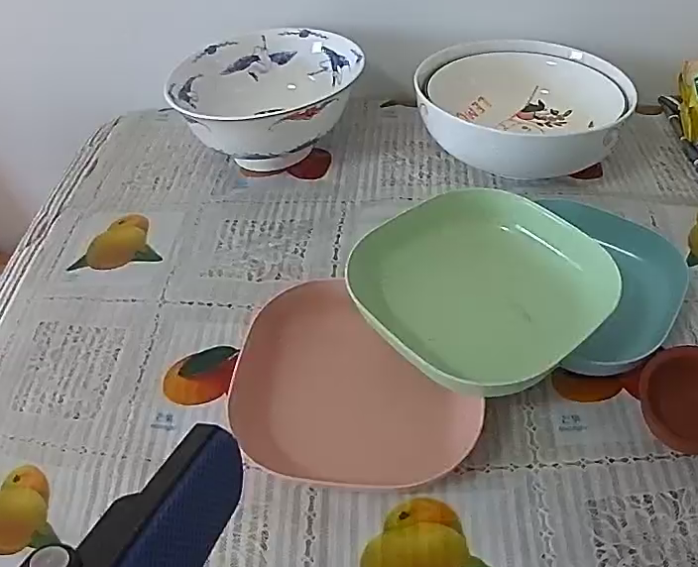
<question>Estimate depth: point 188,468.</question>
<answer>0.097 metres</answer>
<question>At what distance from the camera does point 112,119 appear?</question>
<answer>0.666 metres</answer>
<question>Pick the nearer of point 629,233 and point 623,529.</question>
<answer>point 623,529</answer>
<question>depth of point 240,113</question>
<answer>0.580 metres</answer>
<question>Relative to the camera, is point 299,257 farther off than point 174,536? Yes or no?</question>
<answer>yes</answer>
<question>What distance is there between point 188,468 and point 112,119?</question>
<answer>0.661 metres</answer>
